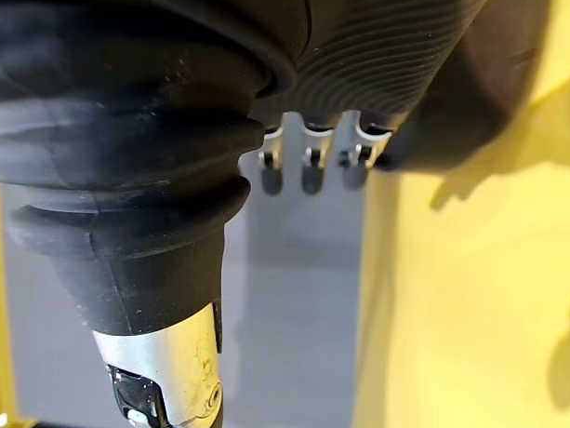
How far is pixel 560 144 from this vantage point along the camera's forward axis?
0.422 ft

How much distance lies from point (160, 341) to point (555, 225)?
0.166m

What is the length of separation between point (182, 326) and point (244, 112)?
0.187 feet

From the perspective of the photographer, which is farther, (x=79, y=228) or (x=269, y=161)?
(x=269, y=161)

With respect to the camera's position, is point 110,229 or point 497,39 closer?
point 110,229

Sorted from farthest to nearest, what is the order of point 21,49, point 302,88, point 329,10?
point 302,88 > point 329,10 > point 21,49

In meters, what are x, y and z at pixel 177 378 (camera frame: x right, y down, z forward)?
(-0.032, 0.049, 0.080)

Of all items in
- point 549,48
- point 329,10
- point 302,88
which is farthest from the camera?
point 549,48

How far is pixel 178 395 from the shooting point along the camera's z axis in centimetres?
8.3

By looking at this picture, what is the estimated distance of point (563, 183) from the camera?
12.6 cm

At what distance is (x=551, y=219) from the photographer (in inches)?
5.09

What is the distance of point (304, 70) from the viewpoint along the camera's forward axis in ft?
0.234

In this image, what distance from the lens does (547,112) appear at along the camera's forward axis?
136 millimetres

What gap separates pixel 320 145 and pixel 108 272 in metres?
0.116

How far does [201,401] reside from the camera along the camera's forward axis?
0.293 ft

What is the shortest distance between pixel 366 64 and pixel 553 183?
0.395ft

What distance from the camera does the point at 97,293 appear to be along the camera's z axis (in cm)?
6.2

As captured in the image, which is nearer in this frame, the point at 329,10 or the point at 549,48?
the point at 329,10

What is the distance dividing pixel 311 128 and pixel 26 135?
11.0 centimetres

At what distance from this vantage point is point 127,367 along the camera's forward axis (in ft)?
0.248

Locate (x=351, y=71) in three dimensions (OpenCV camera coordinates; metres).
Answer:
(0.017, -0.036, 0.072)

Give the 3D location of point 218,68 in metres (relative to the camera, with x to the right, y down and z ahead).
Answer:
(-0.012, -0.026, 0.051)

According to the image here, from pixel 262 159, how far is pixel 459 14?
10.6 centimetres
